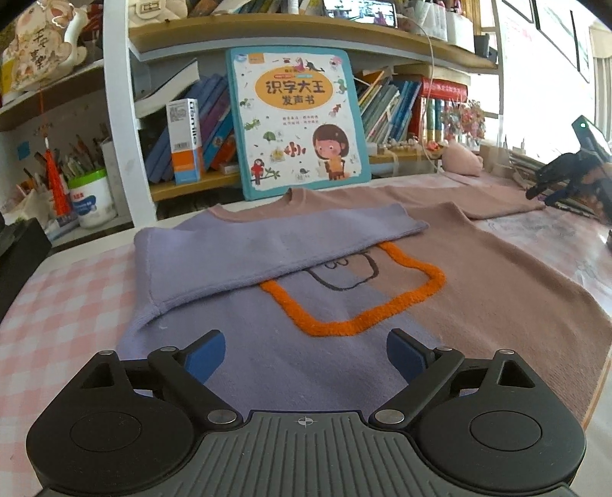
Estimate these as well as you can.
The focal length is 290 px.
1. What's the 3D distance the spot at (x=306, y=348) to the spot at (x=174, y=330) in cm?
9.7
2. Say the depth of the spot at (x=306, y=348). Use cm.
17.2
3. For this image, is the spot at (x=117, y=318) less than 9 cm away from the camera?
Nope
4. Range to the spot at (x=174, y=330) in cm?
18.8
5. How far into the scene is the spot at (x=128, y=79), counting from the camera in cm?
29.1
6. the depth at the spot at (x=218, y=171) in cm?
47.9
